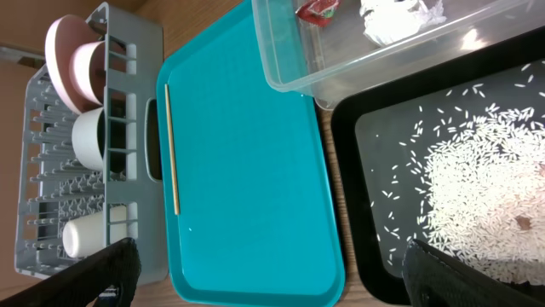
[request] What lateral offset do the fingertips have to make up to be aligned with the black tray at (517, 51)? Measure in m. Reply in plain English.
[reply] 0.183 m to the right to line up with the black tray at (517, 51).
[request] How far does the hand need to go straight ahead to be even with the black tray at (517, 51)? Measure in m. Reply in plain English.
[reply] 0.147 m in the pointing direction.
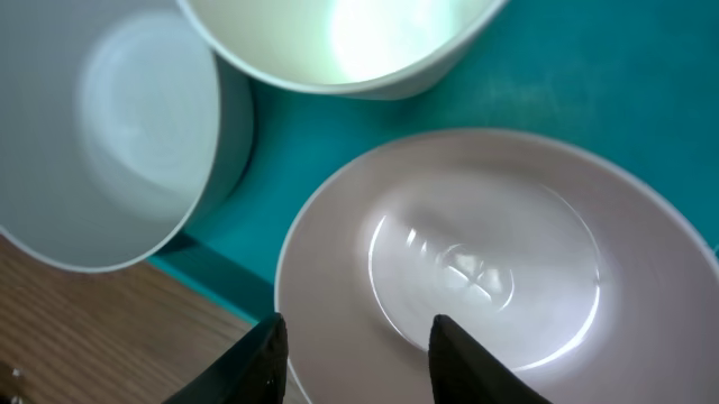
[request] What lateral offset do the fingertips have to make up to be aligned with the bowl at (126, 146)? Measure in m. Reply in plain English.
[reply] 0.115 m to the left to line up with the bowl at (126, 146).
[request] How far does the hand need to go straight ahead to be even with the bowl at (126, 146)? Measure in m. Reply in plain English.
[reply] 0.102 m in the pointing direction.
